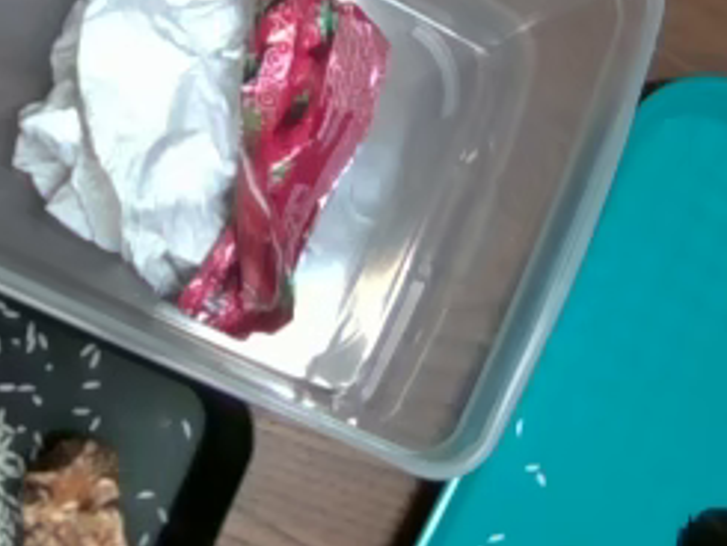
Operator: Estimate depth: the spot at [419, 295].
Robot: approx. 40.9cm
Operator: Less than 80cm from the camera: is that where the spot at [594, 390] is?
Robot: yep
Operator: How much distance separates the camera from the spot at [173, 13]?
Robot: approx. 33.6cm
Operator: Is the spot at [461, 544] nearer than 20cm to the camera or not?
Robot: nope
Operator: Estimate, in the real 3D scene, the distance from the spot at [419, 295] to the spot at [333, 324].
Robot: approx. 3.8cm
Operator: How far is the spot at [520, 502] from me, looking through this camera?
Robot: approx. 41.8cm
Operator: Camera-to-spot at [333, 324] range?
Robot: approx. 39.9cm
